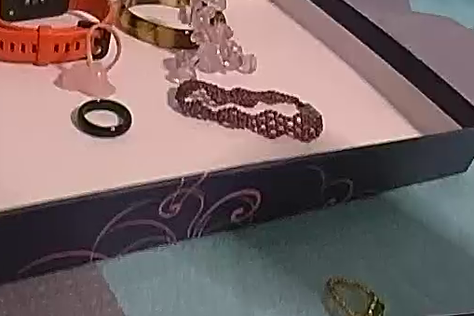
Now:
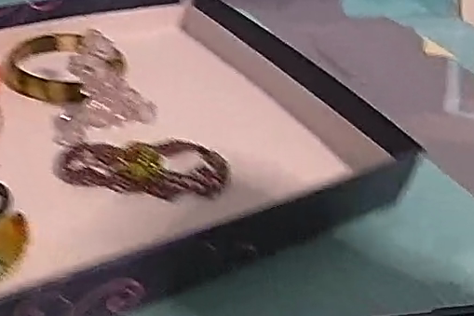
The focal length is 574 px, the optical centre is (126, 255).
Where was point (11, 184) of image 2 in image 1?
[131, 106]
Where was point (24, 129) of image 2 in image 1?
[136, 64]
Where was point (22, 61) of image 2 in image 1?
[131, 7]
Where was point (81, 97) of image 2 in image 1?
[189, 44]
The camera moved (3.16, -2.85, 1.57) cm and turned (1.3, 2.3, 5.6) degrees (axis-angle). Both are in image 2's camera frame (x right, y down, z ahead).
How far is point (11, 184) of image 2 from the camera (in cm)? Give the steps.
In image 1: (131, 106)
Lens distortion: small
Corrected for the turn = (131, 106) rotated by (-1.3, -2.3, -5.6) degrees = (94, 121)
Disparity in x = 94 - 11 = 83 px
Pixels from centre = 94 - 126 = -32 px
Depth = (focal length · move right - pixels from centre · move ahead) / disparity = (574 · 3.16 - (-32) · 1.57) / 83 = (1813.84 - (-50.24)) / 83 = 1864.08 / 83 = 22.5 cm
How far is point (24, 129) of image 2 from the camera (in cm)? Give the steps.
In image 1: (136, 64)
Lens distortion: too large to triangulate
Estimated depth ≈ 25.2 cm
